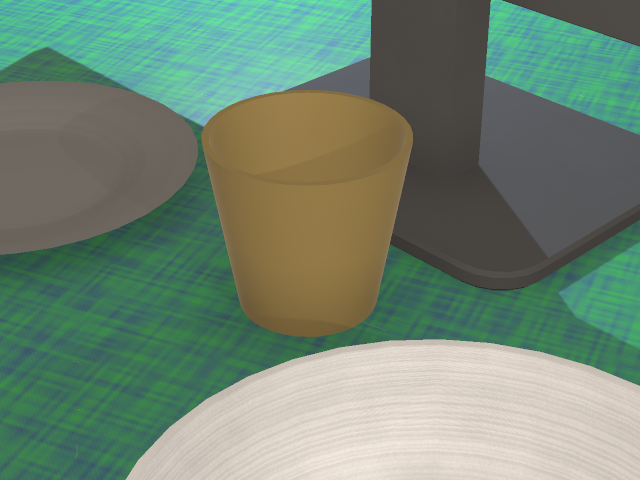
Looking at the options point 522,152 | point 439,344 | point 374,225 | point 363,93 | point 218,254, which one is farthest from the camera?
point 363,93

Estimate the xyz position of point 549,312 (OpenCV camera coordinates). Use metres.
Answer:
(0.101, 0.032, 0.553)

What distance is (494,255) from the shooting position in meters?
0.574

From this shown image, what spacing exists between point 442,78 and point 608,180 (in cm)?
10.1

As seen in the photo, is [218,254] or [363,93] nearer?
[218,254]

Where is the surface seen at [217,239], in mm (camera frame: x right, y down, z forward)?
(-49, 0, 605)

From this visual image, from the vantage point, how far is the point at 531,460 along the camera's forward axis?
0.414m

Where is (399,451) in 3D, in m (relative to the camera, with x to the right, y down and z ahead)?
(0.026, 0.070, 0.420)

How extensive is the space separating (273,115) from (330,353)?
177 millimetres

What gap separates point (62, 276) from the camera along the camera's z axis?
0.577 metres

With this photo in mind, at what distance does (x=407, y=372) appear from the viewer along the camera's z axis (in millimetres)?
415

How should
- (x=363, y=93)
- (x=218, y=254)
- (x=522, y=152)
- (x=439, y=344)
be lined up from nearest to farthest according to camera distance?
(x=439, y=344)
(x=218, y=254)
(x=522, y=152)
(x=363, y=93)

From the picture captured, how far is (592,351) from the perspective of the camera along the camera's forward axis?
1.734 feet

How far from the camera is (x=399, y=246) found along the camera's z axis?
0.594m

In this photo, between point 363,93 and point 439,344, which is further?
point 363,93

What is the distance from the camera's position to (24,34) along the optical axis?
2.702 ft

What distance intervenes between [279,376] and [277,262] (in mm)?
117

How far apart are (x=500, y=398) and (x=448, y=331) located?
126 millimetres

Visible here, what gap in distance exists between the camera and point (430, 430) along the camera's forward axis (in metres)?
0.421

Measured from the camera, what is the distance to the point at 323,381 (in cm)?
40.9

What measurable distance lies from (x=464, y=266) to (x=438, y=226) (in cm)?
3.5

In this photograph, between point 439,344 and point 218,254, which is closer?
point 439,344

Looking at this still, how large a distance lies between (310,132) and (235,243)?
0.232ft
